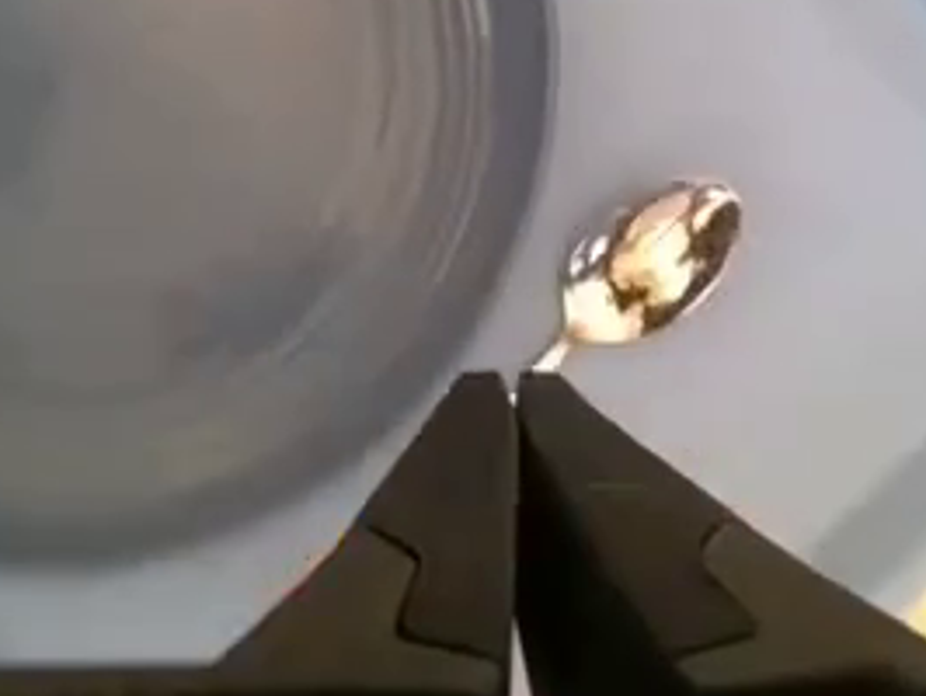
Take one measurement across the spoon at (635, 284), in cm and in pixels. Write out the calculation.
Actual size: about 2.9 cm
Edges: (603, 235), (663, 325)
Size in pixels = sqrt((663 - 603)^2 + (325 - 235)^2) = 108 px
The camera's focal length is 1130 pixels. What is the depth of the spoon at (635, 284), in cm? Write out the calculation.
Depth = focal length * actual size / size in pixels = 1130 * 2.9 / 108 = 30.3 cm
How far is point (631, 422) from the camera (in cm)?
30.4
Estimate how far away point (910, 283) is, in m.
0.308
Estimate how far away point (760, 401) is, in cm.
30.5
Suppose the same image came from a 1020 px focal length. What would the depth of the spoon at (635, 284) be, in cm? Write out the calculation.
Depth = focal length * actual size / size in pixels = 1020 * 2.9 / 108 = 27.4 cm
